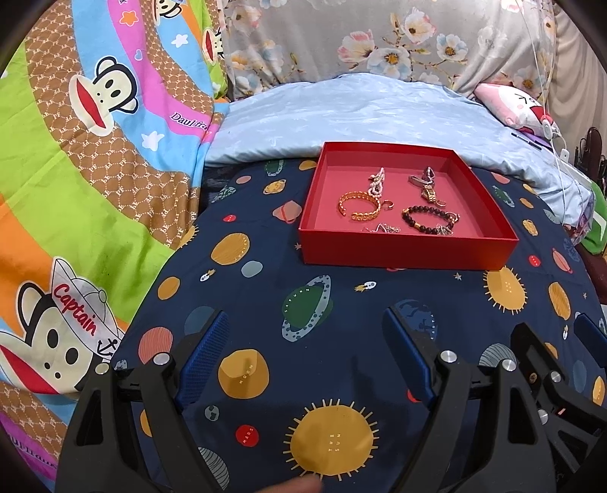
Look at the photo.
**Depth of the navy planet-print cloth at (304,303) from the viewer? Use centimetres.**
approximately 21.9 cm

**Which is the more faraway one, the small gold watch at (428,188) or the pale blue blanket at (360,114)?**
the pale blue blanket

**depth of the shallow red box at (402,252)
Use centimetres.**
approximately 21.4 cm

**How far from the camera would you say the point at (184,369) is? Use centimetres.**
approximately 6.6 cm

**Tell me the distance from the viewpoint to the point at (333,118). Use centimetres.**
approximately 52.3 cm

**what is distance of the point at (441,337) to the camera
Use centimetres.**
approximately 17.3 cm

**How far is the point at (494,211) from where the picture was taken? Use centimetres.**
approximately 22.0 cm

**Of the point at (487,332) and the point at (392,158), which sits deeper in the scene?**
the point at (392,158)

